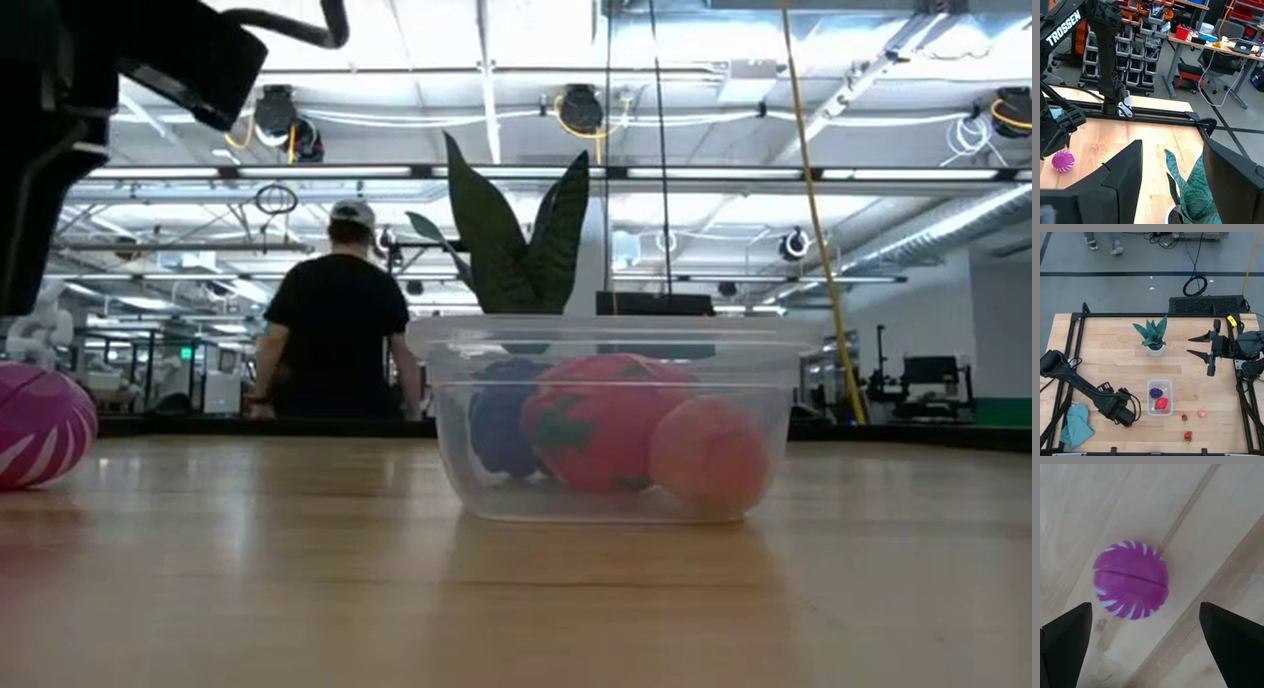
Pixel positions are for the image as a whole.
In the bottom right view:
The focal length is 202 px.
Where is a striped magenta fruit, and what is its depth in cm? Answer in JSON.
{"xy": [1131, 580], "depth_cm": 12.8}
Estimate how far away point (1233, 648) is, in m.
0.08
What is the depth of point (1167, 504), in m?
0.15
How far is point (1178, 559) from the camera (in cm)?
15.7
